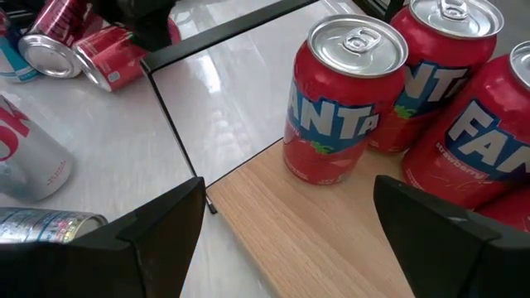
To correct an aim that landed on the red Fanta can at pixel (349, 81) when the silver Diet Coke can at pixel (36, 160) was the target, which way in the image should it move, right or left? -> left
If a crop box centered on the silver Diet Coke can at pixel (36, 160) were slid until it was centered on the red Fanta can at pixel (349, 81), would it slide right or left? -> right
If the items were numbered upward starting from the bottom of the picture, which of the red Fanta can at pixel (349, 81) or the silver Diet Coke can at pixel (36, 160) gets the larger number? -> the red Fanta can
